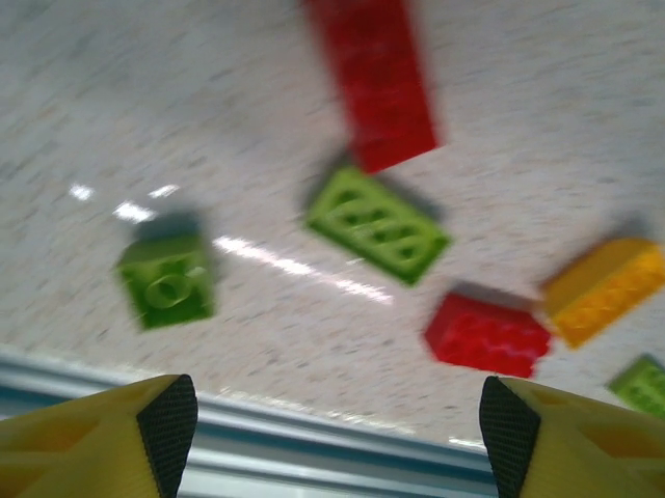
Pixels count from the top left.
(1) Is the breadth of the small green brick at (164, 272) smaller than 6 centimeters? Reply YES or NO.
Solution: YES.
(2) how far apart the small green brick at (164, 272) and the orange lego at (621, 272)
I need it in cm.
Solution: Approximately 21.3 centimeters.
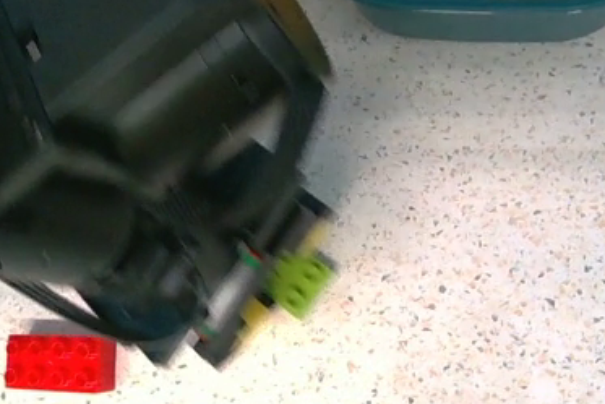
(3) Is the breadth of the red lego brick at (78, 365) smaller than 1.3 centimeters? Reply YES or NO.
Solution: NO.
